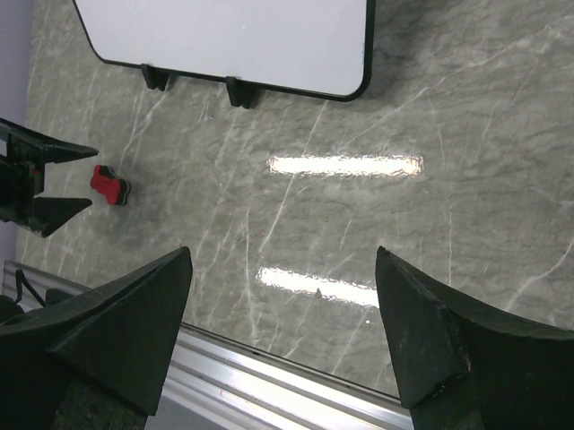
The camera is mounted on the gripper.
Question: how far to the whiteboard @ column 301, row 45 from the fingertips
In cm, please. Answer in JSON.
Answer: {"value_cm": 22.1}

